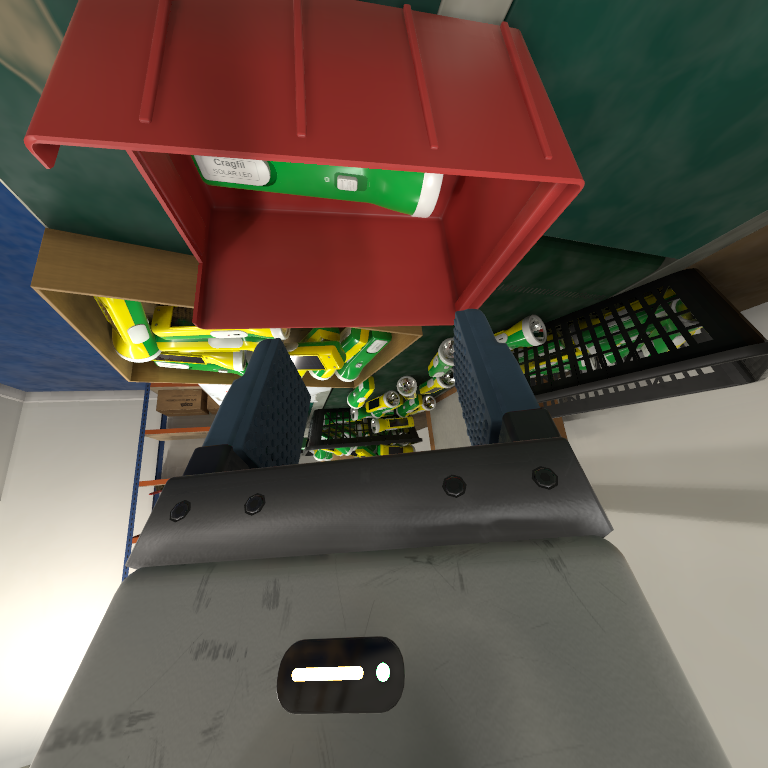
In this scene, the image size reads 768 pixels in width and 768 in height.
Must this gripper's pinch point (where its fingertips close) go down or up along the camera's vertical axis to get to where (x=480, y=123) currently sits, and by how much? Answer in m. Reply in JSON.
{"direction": "up", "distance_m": 0.117}

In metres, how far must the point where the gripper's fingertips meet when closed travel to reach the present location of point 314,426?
1.06

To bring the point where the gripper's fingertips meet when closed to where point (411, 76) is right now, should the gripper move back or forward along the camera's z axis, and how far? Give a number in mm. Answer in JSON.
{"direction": "forward", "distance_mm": 18}

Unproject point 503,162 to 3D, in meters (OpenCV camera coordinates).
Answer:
(0.056, -0.104, 0.140)

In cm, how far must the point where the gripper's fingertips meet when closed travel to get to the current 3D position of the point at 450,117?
12.4

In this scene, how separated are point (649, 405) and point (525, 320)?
2.176 ft

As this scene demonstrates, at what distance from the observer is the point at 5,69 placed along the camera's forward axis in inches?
6.96

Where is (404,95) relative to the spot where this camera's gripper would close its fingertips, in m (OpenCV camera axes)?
(0.014, -0.128, 0.013)

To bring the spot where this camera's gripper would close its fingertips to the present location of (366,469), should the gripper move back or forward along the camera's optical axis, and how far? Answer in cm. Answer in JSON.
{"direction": "back", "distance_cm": 6.4}

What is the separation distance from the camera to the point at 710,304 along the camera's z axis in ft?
1.40

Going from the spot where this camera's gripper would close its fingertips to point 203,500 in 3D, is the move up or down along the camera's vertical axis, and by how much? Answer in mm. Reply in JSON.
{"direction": "down", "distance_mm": 38}

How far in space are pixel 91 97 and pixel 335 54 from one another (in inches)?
4.20

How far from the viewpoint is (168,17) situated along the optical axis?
13.3 centimetres

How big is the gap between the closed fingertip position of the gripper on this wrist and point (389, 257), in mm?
195

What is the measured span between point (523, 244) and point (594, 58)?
13.8 centimetres

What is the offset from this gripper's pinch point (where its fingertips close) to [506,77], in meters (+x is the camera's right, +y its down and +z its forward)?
(0.071, -0.155, 0.031)

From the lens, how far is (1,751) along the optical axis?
2.13 meters

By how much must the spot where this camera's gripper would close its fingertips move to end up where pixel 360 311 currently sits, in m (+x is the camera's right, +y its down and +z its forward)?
(-0.017, -0.055, 0.139)

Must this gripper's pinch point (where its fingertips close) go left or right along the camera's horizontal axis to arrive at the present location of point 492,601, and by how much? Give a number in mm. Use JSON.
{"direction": "right", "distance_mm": 21}

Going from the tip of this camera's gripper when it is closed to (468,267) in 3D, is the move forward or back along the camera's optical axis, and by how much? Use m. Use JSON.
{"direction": "forward", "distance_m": 0.135}
